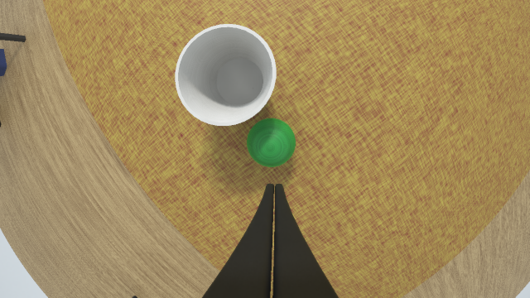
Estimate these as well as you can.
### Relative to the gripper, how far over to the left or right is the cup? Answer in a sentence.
Centering the tool tip on the cup calls for a sideways translation of 6.0 centimetres to the left.

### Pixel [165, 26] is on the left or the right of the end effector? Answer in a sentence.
Compared with the jaws, pixel [165, 26] is off to the left.

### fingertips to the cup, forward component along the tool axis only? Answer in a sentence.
The along-axis distance from the fingertips to the cup works out to 13.8 centimetres.

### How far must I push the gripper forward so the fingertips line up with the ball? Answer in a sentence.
Along where the gripper points, the separation between its tips and the ball is 8.7 centimetres.

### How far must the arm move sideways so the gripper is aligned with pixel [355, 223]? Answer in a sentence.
To line the gripper up with pixel [355, 223], it needs to move 11.8 centimetres to the right.

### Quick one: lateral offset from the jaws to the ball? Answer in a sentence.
Laterally, the ball lies away from the gripper tips by 0.4 centimetres to the left.

